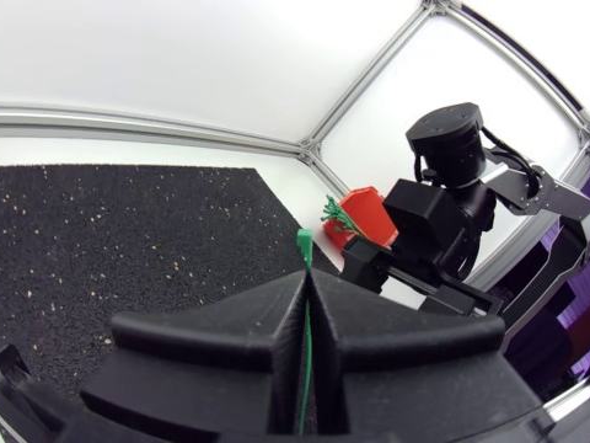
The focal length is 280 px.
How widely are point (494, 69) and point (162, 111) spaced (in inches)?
36.73

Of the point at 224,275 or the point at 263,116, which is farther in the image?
the point at 263,116

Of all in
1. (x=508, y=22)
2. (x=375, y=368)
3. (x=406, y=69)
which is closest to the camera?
(x=375, y=368)

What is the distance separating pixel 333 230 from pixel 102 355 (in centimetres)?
53.8

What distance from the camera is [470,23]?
592 millimetres

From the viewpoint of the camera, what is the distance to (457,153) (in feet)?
0.620

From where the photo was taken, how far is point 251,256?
1.406 ft

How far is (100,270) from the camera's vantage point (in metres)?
0.244

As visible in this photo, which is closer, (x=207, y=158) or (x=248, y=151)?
(x=207, y=158)

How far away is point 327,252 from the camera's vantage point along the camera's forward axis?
23.82 inches

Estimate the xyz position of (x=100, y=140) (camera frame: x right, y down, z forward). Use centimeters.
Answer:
(-33.5, -12.9, 37.7)

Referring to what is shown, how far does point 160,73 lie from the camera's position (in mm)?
411

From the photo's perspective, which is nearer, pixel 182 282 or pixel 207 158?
pixel 182 282

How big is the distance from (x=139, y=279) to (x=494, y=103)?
957 mm

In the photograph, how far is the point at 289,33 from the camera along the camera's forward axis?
0.520m

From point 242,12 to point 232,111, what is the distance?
251mm

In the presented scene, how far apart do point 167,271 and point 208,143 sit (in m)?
0.374

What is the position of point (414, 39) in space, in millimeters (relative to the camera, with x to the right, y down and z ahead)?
(398, -600, 723)

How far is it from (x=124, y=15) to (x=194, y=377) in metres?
0.470

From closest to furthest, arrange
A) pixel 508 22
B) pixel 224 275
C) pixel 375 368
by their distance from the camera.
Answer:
pixel 375 368
pixel 224 275
pixel 508 22

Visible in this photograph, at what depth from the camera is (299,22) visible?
50.6 centimetres

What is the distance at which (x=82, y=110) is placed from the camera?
33.7cm

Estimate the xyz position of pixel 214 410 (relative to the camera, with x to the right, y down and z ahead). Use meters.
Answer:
(-0.011, 0.025, 0.030)
